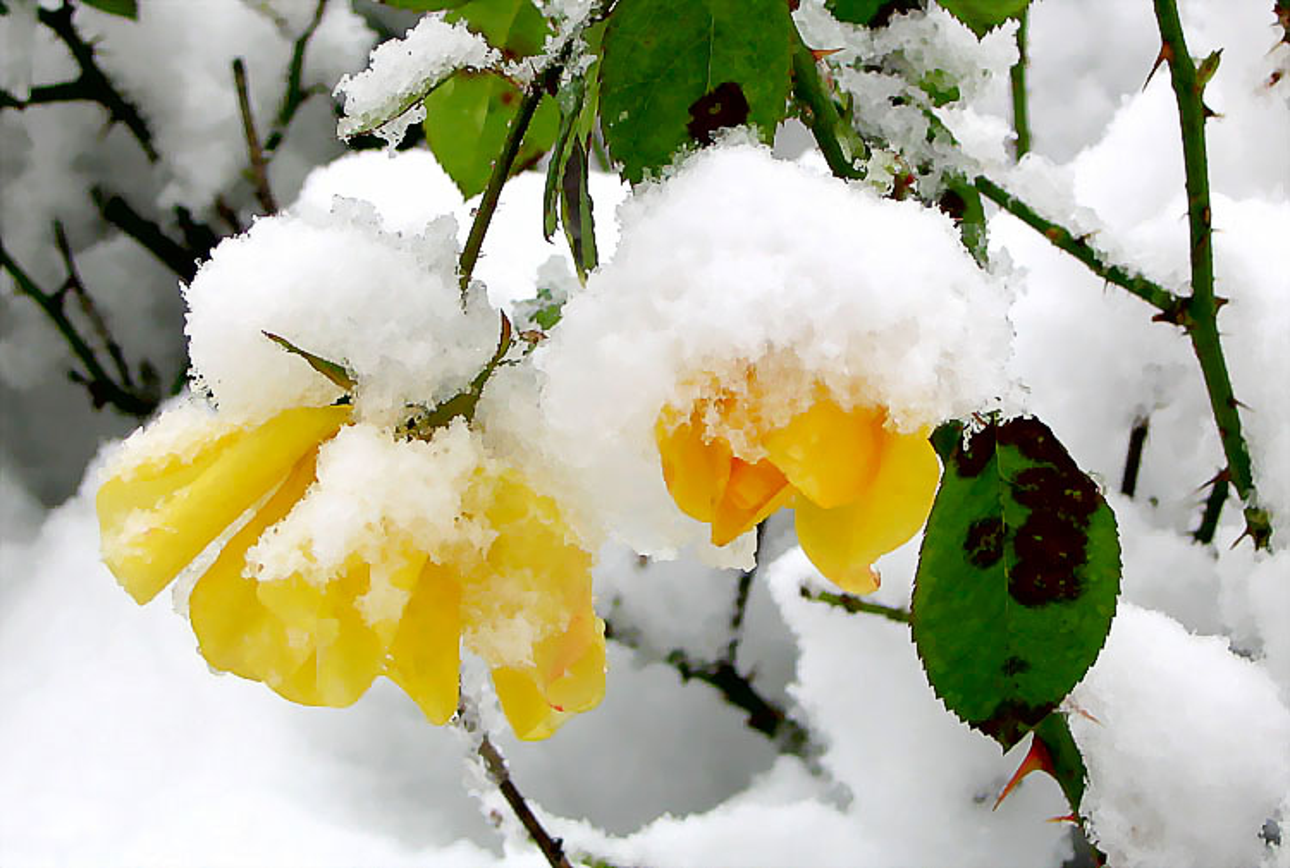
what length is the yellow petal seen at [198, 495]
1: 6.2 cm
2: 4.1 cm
2: 4.1 cm

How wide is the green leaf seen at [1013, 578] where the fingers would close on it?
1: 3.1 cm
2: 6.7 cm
1: 3.1 cm

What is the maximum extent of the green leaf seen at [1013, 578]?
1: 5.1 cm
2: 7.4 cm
1: 5.1 cm

